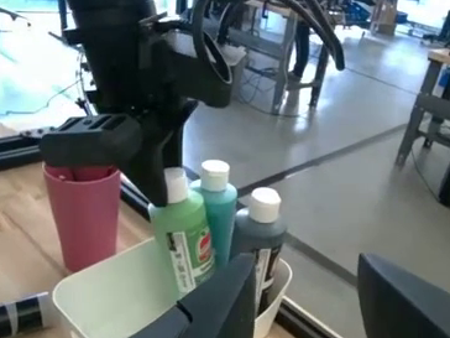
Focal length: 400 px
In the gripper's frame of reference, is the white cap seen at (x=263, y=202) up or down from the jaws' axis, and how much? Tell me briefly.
Move the gripper 6.9 centimetres down.
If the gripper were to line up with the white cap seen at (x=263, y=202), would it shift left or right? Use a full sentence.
To bring the tool in line with the white cap seen at (x=263, y=202), nudge it left.
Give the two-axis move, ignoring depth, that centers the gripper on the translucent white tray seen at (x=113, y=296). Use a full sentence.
The end effector points straight at the translucent white tray after shifting 17.6 centimetres left and 17.3 centimetres down.
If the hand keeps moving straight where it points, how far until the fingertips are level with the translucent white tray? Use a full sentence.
Measured along the approach axis, the fingertips are short of the translucent white tray by 24.8 centimetres.
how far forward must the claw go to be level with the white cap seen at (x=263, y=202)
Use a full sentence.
Depth-wise, along the approach, the white cap seen at (x=263, y=202) lies in front of the fingers by 24.0 centimetres.
